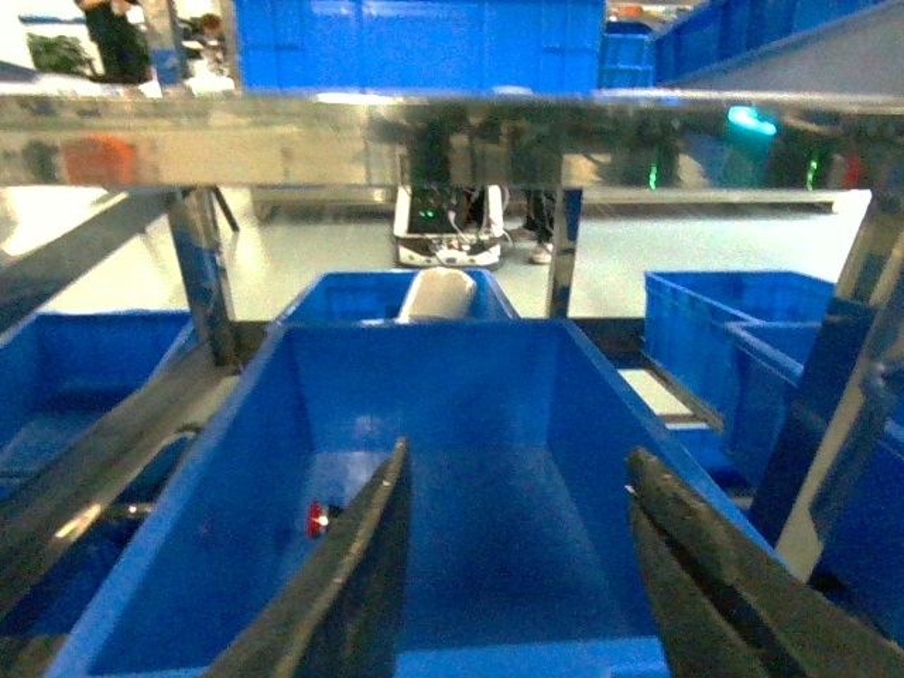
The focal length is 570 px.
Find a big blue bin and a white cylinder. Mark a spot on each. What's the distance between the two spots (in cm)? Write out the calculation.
Big blue bin: pixel (356, 295), depth ≈ 112.3 cm
White cylinder: pixel (441, 293), depth ≈ 102.9 cm
Offset in the image plane ≈ 17.0 cm
Depth offset = 112.3 - 102.9 = 9.4 cm
Distance = √(offset in the image plane² + depth offset²) = √(17.0² + 9.4²) = 19.4 cm
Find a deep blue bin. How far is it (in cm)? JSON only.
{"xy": [523, 424], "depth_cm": 73.8}
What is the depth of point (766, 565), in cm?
7.1
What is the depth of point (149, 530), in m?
0.326
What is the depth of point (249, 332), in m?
1.143
